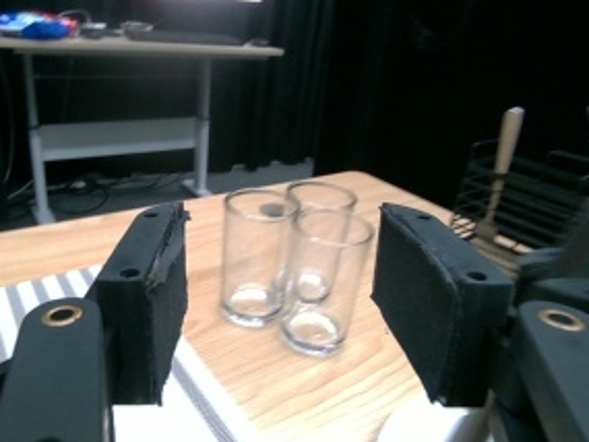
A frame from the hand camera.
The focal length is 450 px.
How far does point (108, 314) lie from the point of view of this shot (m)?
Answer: The camera is 0.07 m from point (108, 314).
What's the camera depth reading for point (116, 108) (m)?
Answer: Close to 1.93 m.
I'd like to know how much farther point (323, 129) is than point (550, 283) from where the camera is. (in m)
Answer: Just about 1.51 m.
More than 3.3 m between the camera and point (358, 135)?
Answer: no
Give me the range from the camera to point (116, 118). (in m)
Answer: 1.96 m, roughly.
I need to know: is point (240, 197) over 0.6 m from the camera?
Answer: no
